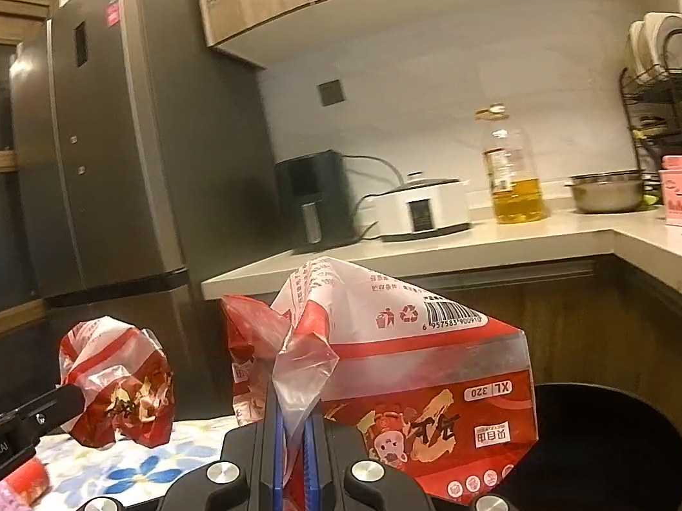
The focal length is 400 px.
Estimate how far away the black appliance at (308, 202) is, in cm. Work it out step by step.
Actual span: about 22.0 cm
Endpoints: (281, 208), (350, 195)
Span in the image = sqrt((350 - 281)^2 + (208 - 195)^2) = 70 px
Depth = focal length * actual span / span in the image = 400 * 22.0 / 70 = 125.7 cm
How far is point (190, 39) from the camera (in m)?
1.041
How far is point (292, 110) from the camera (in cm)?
139.9
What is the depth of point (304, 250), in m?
1.219
